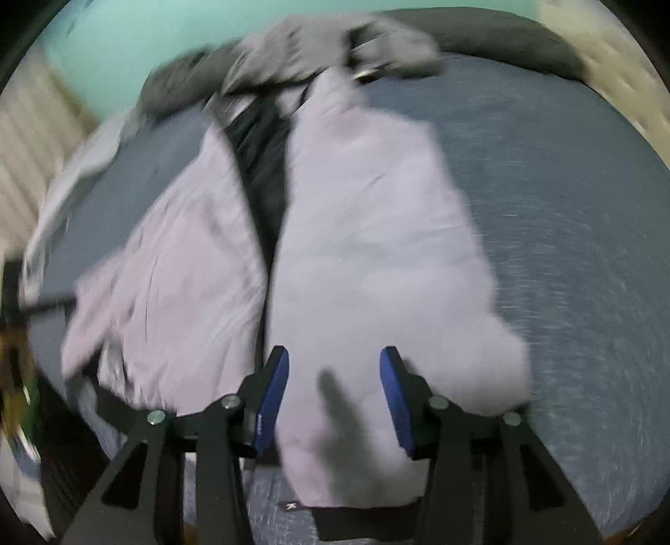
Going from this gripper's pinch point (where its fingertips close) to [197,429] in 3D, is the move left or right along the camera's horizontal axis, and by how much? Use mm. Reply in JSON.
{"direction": "left", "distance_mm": 46}

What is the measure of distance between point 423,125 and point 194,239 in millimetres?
328

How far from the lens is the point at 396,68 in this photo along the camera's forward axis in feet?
1.37

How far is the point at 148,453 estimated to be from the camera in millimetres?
48

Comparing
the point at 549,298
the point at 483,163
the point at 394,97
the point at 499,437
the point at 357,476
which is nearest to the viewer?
the point at 499,437

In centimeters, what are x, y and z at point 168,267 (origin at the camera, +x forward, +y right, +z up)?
(27.9, -21.1, 2.7)

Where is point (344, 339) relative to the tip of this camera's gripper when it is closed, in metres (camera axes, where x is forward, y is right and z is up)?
(0.063, 0.006, -0.001)

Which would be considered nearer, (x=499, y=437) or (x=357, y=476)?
(x=499, y=437)

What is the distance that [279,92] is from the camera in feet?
1.45

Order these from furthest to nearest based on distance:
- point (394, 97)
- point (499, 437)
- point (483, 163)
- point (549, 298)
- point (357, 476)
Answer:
1. point (394, 97)
2. point (483, 163)
3. point (549, 298)
4. point (357, 476)
5. point (499, 437)

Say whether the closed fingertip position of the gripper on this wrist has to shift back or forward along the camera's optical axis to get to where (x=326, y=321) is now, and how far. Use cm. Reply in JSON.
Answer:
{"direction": "forward", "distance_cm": 7.5}

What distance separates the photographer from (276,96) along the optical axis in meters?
0.44

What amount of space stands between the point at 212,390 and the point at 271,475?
0.279 feet

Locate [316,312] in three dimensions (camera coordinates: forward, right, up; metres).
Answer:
(0.210, -0.015, -0.019)

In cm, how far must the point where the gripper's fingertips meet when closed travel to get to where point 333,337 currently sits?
6.6

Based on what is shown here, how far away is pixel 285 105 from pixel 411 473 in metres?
0.60

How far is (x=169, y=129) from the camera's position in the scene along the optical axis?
2.083ft

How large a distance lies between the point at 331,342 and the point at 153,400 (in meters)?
0.19

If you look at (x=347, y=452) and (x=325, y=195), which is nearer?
(x=347, y=452)

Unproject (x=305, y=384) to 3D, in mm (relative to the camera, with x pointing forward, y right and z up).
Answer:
(183, -22, -71)

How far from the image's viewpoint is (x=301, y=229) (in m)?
0.26

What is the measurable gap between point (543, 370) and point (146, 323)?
0.40 metres

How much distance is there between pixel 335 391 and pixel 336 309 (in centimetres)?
6.6

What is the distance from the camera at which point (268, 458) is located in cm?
17.1

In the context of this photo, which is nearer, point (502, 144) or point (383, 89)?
point (502, 144)

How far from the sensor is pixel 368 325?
19.3cm

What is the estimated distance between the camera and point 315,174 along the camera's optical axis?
0.29 meters
